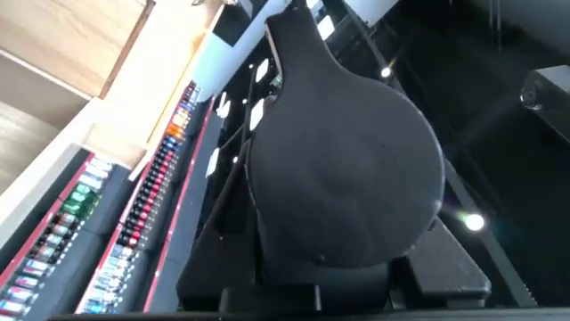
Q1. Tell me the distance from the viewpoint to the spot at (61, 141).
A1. Somewhere near 55.8cm.

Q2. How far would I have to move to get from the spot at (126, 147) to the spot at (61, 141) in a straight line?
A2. My estimate is 28.4cm.

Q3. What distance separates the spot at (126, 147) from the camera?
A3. The camera is 84.1cm from the spot at (126, 147).

